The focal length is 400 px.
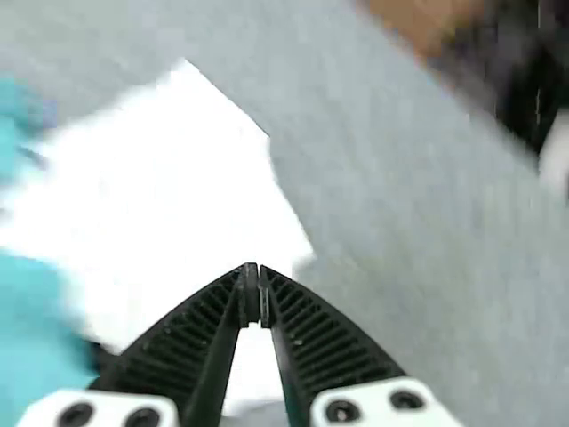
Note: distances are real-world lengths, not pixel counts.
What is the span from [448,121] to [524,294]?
0.480ft

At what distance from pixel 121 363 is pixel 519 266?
321 millimetres

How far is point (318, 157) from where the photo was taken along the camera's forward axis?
29.8cm

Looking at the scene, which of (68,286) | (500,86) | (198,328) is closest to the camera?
(198,328)

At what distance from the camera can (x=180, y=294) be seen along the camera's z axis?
0.855 ft

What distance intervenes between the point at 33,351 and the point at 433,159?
0.298 metres

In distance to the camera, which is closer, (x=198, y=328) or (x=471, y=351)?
(x=198, y=328)

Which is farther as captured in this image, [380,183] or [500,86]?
[500,86]

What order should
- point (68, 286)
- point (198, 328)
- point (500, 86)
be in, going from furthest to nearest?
point (500, 86) → point (68, 286) → point (198, 328)

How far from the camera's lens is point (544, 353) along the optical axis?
11.91 inches

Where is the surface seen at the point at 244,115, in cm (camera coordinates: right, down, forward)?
(-2.2, -6.9, 29.7)

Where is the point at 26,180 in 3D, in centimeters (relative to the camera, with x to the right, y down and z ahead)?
(-15.7, -1.8, 25.7)

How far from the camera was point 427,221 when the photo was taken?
311 mm

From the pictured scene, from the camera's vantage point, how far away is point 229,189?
0.276 metres

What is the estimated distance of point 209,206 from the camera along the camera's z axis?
27.5 centimetres

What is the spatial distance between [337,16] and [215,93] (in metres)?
0.118

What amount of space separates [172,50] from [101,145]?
0.084m

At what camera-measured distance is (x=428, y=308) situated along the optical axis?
0.300 m

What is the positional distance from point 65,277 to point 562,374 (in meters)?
0.358

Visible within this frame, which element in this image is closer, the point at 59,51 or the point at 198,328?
the point at 198,328

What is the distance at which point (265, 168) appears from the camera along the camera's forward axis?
0.292 meters

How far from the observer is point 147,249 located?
26.3 centimetres

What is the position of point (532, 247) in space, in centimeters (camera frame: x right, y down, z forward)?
(20.5, 3.1, 32.1)
